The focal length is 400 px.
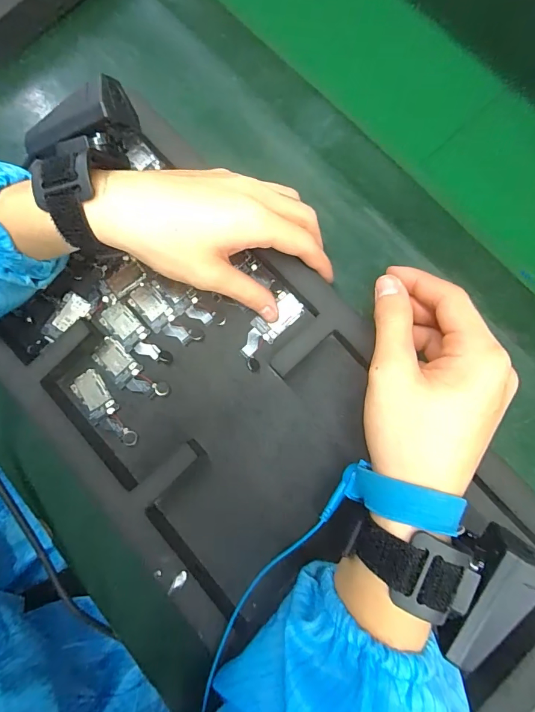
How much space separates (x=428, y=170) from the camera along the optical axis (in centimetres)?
32.8

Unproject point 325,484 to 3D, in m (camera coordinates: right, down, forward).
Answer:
(0.040, 0.089, 0.285)

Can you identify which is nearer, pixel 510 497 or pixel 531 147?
pixel 510 497

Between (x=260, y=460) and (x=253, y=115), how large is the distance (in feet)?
0.943

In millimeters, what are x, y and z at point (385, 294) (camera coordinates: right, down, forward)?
(69, -37, 233)

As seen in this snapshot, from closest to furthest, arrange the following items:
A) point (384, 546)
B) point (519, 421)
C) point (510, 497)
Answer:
point (384, 546) → point (510, 497) → point (519, 421)

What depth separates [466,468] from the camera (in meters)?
0.201

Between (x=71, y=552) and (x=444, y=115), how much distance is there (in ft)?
1.518

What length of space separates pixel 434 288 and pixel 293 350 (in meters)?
0.101

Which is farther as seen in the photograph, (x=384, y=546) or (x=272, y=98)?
(x=272, y=98)

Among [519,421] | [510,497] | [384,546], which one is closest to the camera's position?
[384,546]

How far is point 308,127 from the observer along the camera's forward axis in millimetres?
330

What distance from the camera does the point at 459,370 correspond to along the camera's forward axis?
198mm

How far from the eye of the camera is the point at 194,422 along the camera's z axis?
0.298 metres

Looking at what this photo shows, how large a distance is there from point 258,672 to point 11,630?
150mm

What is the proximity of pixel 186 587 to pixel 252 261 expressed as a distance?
229 millimetres

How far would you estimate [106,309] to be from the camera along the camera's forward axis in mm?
309

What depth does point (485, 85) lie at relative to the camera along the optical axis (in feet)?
1.100

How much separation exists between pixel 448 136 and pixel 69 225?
0.312 m

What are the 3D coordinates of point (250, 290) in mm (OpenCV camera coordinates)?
(-12, -46, 272)

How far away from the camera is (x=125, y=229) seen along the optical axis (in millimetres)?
232

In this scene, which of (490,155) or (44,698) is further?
(490,155)

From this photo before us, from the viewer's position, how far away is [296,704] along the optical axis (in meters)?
0.196
